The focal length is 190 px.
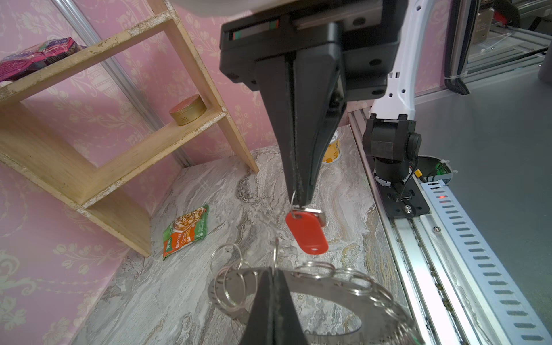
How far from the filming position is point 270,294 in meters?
0.076

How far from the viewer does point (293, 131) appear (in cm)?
10.7

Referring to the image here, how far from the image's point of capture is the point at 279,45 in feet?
0.330

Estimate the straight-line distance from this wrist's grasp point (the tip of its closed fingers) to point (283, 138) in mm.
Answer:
69

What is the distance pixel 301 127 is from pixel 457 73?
71.4 centimetres

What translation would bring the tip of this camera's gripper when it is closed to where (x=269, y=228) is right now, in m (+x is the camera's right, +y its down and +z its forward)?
(-0.010, 0.082, 0.369)

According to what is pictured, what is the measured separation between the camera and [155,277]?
48.8cm

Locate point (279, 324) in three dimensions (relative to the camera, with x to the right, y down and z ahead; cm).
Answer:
(0.2, 4.8, 6.3)

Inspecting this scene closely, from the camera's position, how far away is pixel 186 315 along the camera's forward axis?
0.389m

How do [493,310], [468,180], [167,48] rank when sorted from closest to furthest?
[493,310] → [468,180] → [167,48]

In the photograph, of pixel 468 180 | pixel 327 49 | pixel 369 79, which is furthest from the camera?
pixel 468 180

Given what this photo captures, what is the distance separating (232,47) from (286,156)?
0.218 ft

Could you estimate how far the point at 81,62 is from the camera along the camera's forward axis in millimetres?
353

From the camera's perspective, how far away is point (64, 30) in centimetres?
56.1

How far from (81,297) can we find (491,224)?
89.6 cm

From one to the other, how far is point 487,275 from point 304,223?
0.334 metres

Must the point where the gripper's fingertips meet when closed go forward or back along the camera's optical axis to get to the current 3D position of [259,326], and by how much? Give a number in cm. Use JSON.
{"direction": "back", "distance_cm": 3.1}

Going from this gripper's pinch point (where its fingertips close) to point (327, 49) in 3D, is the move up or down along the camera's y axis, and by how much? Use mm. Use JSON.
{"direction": "up", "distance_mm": 104}

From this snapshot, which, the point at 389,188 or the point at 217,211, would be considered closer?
the point at 389,188

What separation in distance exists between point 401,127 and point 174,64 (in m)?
0.692

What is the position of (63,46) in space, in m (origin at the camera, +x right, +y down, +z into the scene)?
(-0.363, -0.198, 0.333)

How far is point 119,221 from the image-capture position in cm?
51.3

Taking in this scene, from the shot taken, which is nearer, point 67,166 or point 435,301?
point 435,301

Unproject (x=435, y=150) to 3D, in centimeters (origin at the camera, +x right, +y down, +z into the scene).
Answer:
(37.2, -4.0, 44.4)

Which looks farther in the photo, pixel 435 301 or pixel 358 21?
pixel 435 301

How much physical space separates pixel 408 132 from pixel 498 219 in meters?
0.191

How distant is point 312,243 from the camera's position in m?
0.136
